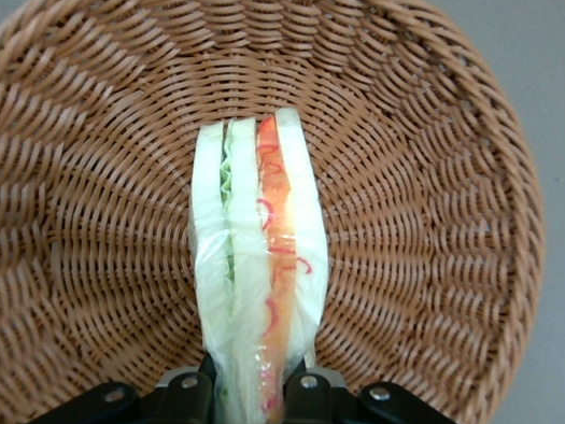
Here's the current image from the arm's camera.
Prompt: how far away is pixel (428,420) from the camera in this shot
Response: 9.9 cm.

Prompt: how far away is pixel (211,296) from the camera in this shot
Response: 14.2 cm.

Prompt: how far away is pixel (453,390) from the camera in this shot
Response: 21.3 cm.

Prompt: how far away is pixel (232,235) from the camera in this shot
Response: 15.1 cm.

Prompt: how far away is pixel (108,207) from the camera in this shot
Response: 23.0 cm.

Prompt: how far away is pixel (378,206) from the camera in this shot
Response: 23.7 cm.

